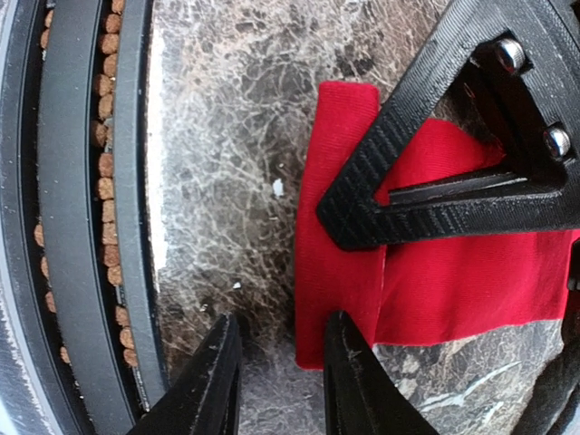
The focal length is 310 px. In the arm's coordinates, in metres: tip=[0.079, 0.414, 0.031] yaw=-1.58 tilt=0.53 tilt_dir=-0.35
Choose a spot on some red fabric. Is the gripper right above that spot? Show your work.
Red fabric: at (433, 292)
Going straight down, the gripper lands at: (273, 301)
Error right in the picture ~ 0.053 m
Error up in the picture ~ 0.003 m
Picture right, in the arm's axes = (cos(yaw), sin(yaw)) = (cos(-1.58), sin(-1.58)) = (-0.009, -1.000)
Picture up, in the arm's axes = (-sin(yaw), cos(yaw)) = (1.000, -0.009)
Move = error right * picture right + error up * picture up = 0.053 * (-0.009, -1.000) + 0.003 * (1.000, -0.009) = (0.003, -0.053) m
Target = tip + move = (0.079, 0.414) + (0.003, -0.053) = (0.082, 0.361) m
Distance to move = sqrt(0.003**2 + (-0.053)**2) = 0.053 m
Lined up (within 0.02 m)? 0.053 >= 0.02, so no
